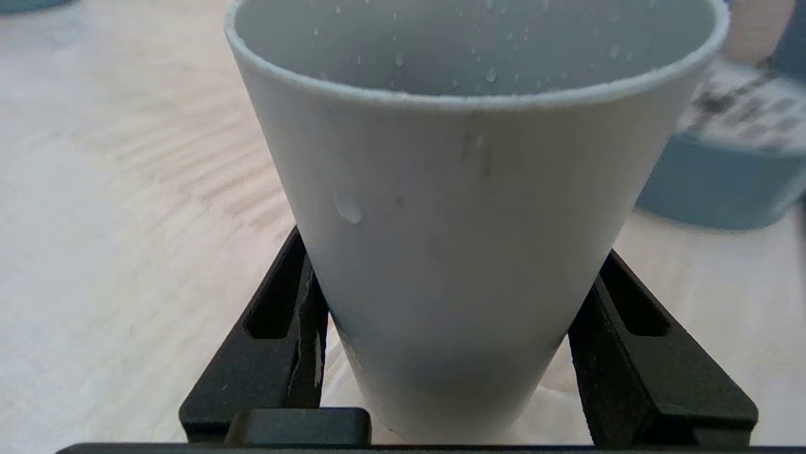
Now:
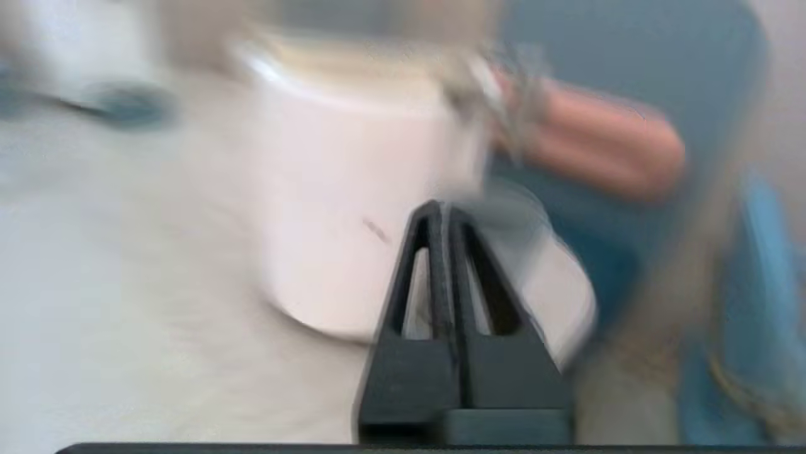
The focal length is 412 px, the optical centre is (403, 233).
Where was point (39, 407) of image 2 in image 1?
[79, 358]
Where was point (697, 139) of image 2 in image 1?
out of view
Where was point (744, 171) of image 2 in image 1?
out of view
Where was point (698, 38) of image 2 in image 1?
out of view
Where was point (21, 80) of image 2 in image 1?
out of view
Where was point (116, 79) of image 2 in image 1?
out of view
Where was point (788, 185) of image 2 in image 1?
out of view
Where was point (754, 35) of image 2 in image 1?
out of view
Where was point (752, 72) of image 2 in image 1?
out of view
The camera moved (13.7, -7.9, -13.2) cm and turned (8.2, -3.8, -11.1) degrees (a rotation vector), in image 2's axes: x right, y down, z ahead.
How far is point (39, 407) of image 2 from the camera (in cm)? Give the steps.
In image 1: (79, 358)
Lens distortion: small
Without the rotation = (79, 358) rotated by (-8.2, 3.8, 11.1) degrees = (85, 354)
Disparity in y = 354 - 407 = -53 px
Pixels from centre = 354 - 233 = 121 px
Depth = (focal length · move down - pixels from centre · move ahead) / disparity = (412 · (-7.9) - 121 · (-13.2)) / (-53) = (-3254.8 - (-1597.2)) / (-53) = -1657.6 / (-53) = 31.3 cm
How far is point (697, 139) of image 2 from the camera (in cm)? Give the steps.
In image 1: out of view, so can't triangulate
Depth ≈ 102.5 cm
